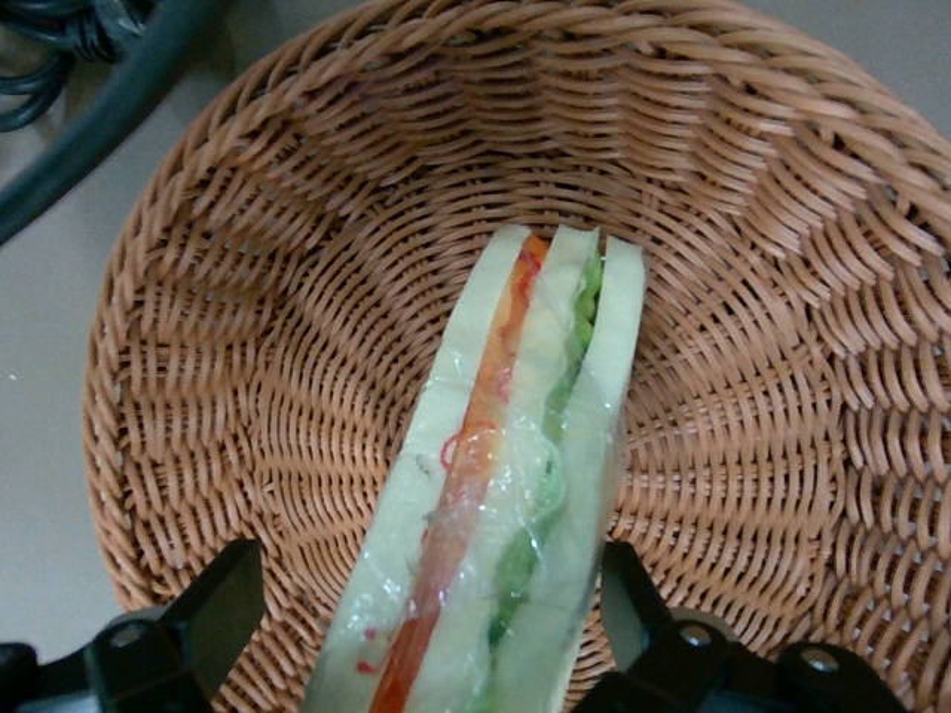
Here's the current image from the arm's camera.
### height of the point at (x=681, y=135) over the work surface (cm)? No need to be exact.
3

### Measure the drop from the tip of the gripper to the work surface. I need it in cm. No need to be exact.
7

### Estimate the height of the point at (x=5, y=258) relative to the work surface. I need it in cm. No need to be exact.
0

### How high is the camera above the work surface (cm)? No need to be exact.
21

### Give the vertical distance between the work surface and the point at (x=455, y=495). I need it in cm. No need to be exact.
9

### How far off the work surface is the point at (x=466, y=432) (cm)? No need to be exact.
8

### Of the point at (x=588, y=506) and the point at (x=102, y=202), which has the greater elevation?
point at (x=588, y=506)

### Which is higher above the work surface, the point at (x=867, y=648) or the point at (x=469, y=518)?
point at (x=469, y=518)

